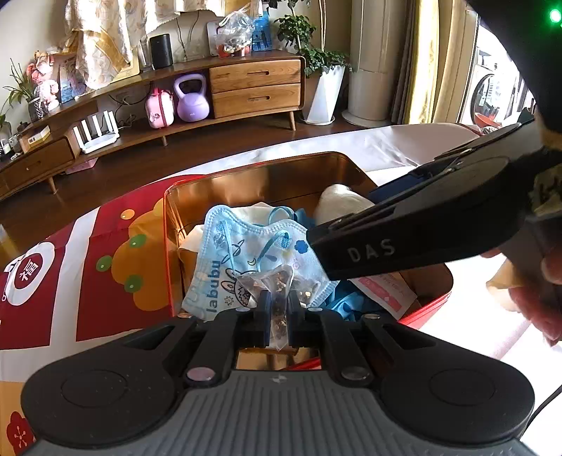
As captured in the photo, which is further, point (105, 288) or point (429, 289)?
point (105, 288)

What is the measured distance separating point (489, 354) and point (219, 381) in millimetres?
238

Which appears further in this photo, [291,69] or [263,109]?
[263,109]

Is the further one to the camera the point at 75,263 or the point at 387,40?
the point at 387,40

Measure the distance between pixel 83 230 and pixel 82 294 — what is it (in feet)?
0.339

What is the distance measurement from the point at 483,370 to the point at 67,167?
1.680m

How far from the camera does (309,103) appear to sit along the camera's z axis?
1460 mm

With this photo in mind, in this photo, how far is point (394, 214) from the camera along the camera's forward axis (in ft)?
0.271

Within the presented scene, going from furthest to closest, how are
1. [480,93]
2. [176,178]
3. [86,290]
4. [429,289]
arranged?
[480,93] → [176,178] → [86,290] → [429,289]

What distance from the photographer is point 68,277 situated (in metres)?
0.221

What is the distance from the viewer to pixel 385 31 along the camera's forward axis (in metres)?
1.093

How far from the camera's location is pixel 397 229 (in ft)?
0.265

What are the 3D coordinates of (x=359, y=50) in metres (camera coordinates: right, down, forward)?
(0.500, -1.119, 1.269)

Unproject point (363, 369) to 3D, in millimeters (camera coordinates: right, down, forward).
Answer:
(23, 36, 60)

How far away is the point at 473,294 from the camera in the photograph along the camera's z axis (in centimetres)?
20.4

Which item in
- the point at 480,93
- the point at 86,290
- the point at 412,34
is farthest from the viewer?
the point at 480,93

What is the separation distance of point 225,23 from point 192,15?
26.9cm

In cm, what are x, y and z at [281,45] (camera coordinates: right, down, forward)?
(2.1, -117.1, 133.8)

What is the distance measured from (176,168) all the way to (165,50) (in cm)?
72.0

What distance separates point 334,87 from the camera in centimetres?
141.1

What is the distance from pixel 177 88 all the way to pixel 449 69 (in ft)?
5.199

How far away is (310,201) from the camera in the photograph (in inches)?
11.14

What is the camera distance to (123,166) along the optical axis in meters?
1.309
